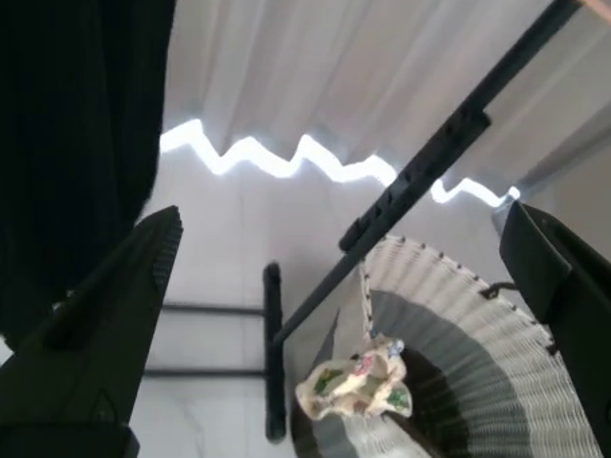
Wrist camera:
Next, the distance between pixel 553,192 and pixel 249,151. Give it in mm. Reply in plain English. roughly 973 mm
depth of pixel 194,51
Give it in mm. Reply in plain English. 1154 mm, roughly.
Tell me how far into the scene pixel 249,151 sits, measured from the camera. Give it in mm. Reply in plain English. Around 1288 mm.
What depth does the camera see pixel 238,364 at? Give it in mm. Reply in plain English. 957 mm from the camera.
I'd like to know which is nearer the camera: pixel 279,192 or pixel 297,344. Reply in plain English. Pixel 297,344 sits closer.
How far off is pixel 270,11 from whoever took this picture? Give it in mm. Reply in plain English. Somewhere near 1053 mm.
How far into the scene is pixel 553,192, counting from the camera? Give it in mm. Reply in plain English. About 1376 mm from the camera.
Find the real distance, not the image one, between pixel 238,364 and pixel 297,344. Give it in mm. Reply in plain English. Somewhere around 140 mm.
